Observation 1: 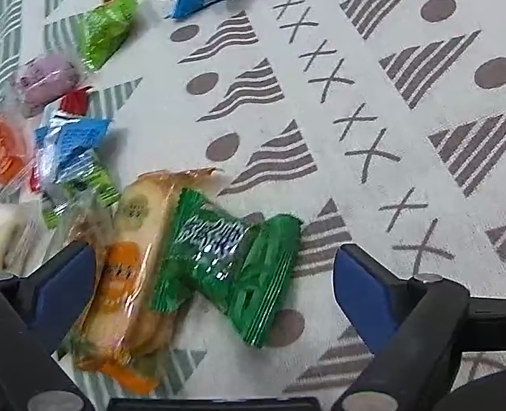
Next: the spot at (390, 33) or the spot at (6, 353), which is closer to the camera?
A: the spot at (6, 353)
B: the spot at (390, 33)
A
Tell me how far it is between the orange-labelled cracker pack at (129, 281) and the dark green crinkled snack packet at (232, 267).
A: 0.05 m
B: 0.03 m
A
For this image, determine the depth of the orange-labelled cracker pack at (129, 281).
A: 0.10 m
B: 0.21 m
B
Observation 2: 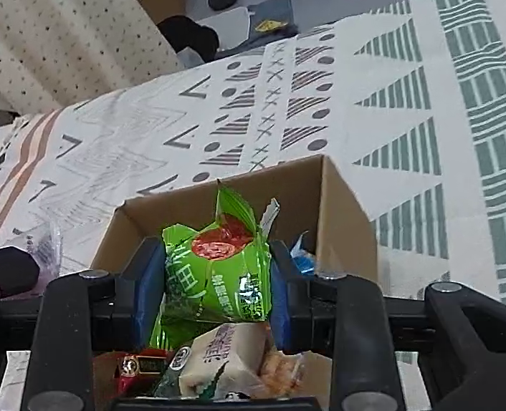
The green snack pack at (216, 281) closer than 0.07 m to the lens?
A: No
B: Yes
A
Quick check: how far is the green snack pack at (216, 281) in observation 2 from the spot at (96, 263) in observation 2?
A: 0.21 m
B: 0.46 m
A
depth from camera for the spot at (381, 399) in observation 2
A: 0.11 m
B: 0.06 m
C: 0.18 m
B
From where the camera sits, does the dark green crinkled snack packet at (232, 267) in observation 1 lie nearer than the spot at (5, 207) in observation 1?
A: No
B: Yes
B
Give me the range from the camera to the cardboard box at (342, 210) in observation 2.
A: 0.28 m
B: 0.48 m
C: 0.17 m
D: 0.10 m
A
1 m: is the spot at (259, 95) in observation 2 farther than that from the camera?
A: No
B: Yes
A
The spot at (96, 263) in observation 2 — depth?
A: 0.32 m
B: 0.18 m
A
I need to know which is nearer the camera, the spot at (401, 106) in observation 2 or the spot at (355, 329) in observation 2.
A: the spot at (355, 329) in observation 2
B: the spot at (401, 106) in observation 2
A
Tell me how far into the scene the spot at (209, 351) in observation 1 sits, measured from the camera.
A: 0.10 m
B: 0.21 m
B
